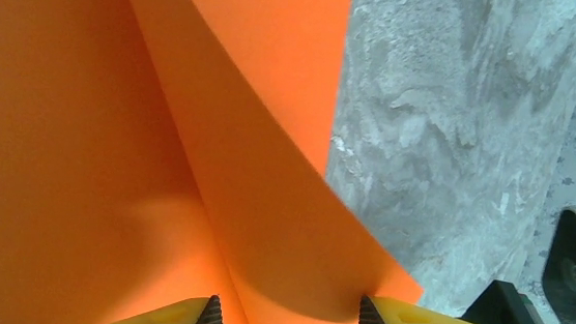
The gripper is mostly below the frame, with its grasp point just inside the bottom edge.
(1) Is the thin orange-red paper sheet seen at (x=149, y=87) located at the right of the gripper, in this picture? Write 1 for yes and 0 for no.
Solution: 0
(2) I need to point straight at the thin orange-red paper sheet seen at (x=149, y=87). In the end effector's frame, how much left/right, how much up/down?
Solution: 2.9 cm left; 5.0 cm up.
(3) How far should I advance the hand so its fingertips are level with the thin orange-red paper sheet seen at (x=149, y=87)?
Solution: ~1.3 cm.
